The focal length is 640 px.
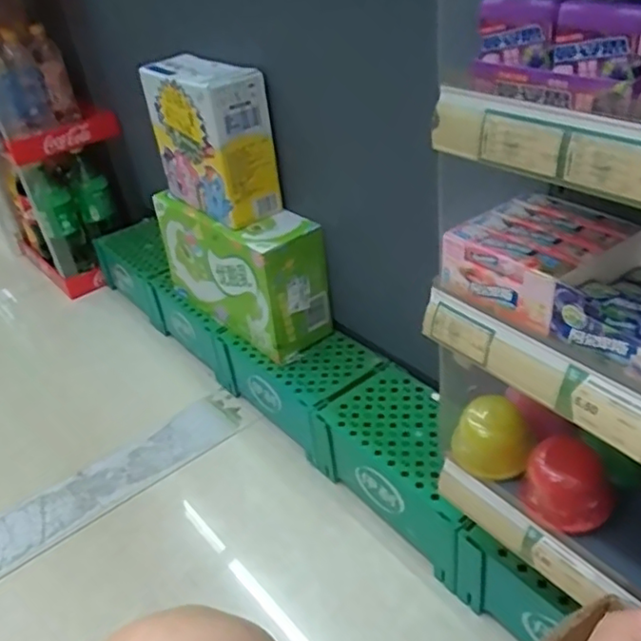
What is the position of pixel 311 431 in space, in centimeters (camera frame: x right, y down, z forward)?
(-1.3, 16.5, 95.2)

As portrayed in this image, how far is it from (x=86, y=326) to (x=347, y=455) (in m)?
0.802

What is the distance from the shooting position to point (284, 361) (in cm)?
102.2

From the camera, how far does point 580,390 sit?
0.468 m

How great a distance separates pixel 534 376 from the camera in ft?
1.634

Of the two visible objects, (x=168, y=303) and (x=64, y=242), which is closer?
(x=168, y=303)

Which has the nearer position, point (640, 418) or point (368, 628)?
point (640, 418)

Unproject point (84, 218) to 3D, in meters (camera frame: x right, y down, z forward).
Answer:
(-0.518, -0.224, 1.405)

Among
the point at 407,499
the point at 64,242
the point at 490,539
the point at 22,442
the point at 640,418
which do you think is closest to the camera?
the point at 640,418

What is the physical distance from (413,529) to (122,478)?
46.3cm

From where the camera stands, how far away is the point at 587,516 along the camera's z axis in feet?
1.861

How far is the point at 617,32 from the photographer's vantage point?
14.12 inches

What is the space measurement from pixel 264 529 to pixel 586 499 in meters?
0.490

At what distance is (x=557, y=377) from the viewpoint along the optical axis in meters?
0.484

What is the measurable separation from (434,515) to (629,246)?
0.400m

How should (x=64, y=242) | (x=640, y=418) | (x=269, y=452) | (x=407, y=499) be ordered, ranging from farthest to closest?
(x=64, y=242) → (x=269, y=452) → (x=407, y=499) → (x=640, y=418)

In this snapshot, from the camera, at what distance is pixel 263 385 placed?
41.02 inches

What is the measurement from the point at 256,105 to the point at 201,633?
30.32 inches

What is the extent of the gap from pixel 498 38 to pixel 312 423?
63.1 cm

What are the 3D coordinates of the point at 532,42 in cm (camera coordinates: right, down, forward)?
(13.4, -17.6, 40.5)

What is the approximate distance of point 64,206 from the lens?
1.381m

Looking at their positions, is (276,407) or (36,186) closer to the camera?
(276,407)

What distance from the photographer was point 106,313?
144.5 cm
